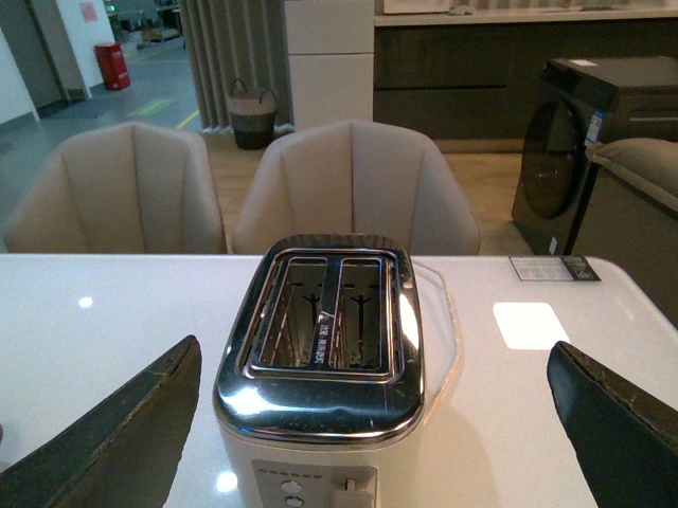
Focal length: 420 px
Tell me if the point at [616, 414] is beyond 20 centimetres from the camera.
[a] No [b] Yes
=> a
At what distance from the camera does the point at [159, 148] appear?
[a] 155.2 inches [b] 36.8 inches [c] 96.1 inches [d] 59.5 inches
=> b
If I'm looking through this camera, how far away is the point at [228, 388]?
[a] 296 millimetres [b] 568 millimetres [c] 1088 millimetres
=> a
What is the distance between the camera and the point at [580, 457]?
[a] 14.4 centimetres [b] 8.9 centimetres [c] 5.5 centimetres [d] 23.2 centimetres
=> b
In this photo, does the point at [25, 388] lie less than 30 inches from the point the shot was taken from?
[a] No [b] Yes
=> b
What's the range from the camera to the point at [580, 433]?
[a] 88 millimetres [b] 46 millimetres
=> a
